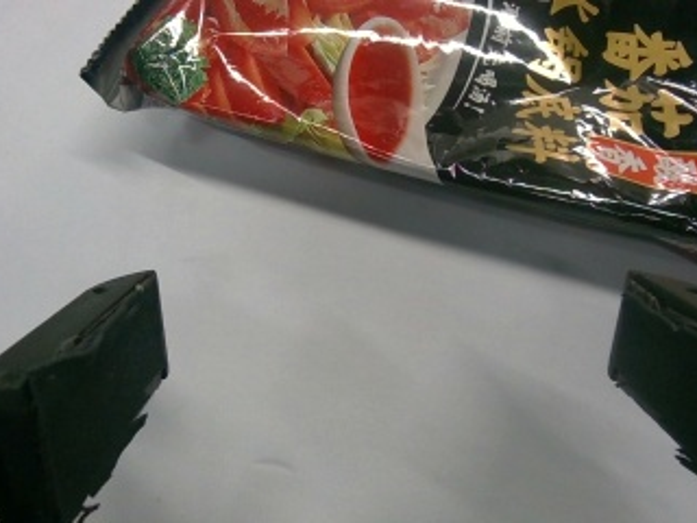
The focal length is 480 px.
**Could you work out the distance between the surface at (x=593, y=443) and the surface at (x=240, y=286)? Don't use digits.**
four inches

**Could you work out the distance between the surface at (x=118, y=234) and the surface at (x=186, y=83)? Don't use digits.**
two inches

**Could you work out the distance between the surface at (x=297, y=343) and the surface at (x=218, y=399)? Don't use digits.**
one inch

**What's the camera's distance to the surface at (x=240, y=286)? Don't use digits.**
five inches

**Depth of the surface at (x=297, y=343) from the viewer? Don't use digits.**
five inches

